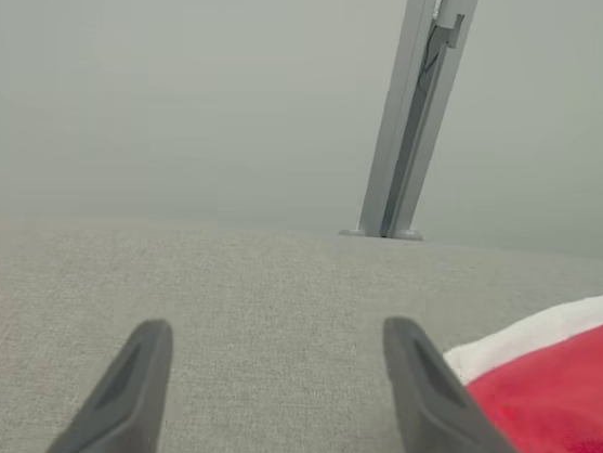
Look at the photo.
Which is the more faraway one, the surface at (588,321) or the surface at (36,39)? The surface at (36,39) is the farther one.
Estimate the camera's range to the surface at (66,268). About 12.5 in from the camera.
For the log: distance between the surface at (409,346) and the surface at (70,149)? Approximately 25.7 in.
